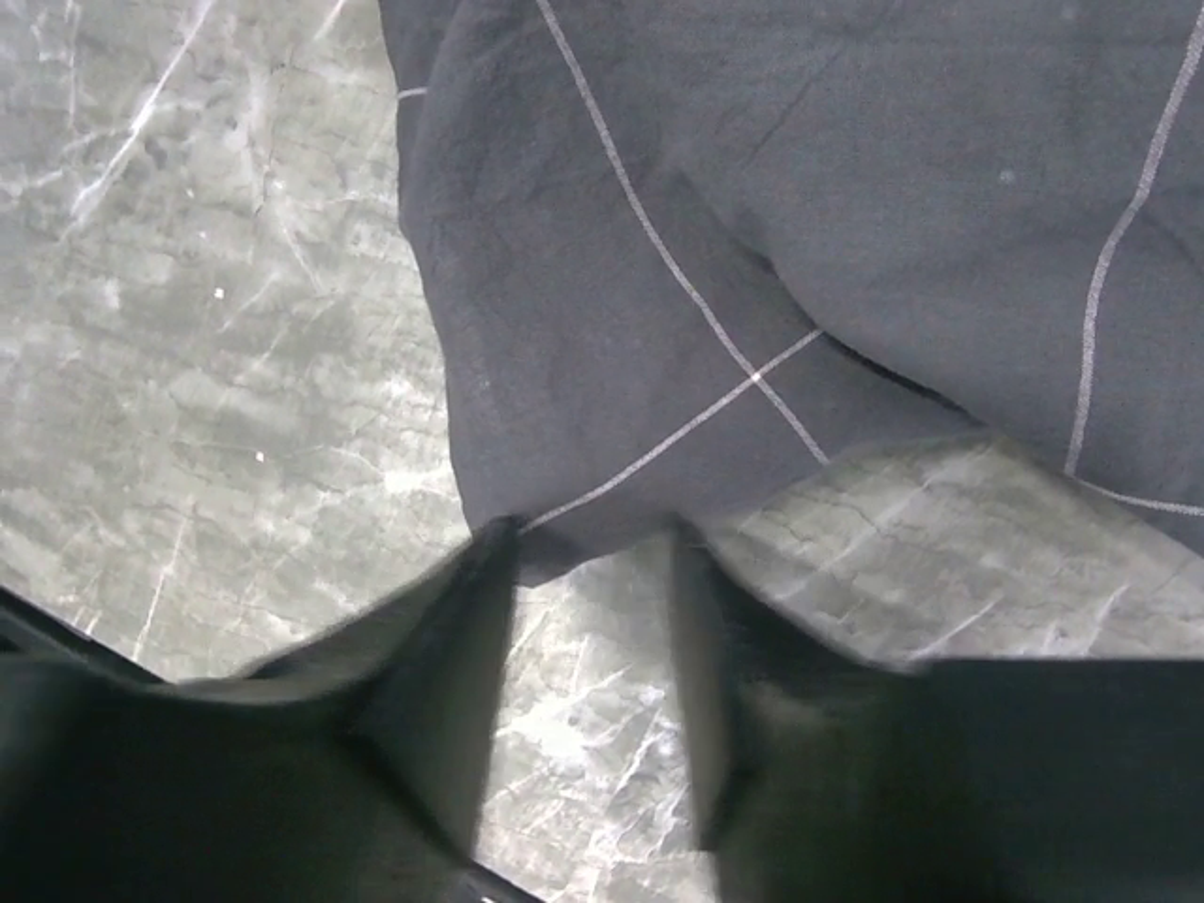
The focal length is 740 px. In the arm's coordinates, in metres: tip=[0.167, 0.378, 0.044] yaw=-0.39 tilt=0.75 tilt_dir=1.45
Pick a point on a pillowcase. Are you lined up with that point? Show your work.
Pillowcase: pixel (753, 189)
Going straight down, the gripper lands at: (606, 525)
Offset right in the picture ~ 0.031 m
Offset up in the picture ~ 0.066 m
Picture right, in the arm's axes = (cos(yaw), sin(yaw)) = (cos(-0.39), sin(-0.39)) = (0.925, -0.380)
Picture up, in the arm's axes = (-sin(yaw), cos(yaw)) = (0.380, 0.925)
Move = offset right * picture right + offset up * picture up = 0.031 * (0.925, -0.380) + 0.066 * (0.380, 0.925) = (0.054, 0.049) m
New position = tip + move = (0.167, 0.378) + (0.054, 0.049) = (0.221, 0.427) m
Length of the move = sqrt(0.054**2 + 0.049**2) = 0.073 m
Lined up (within 0.02 m)? 0.073 >= 0.02, so no
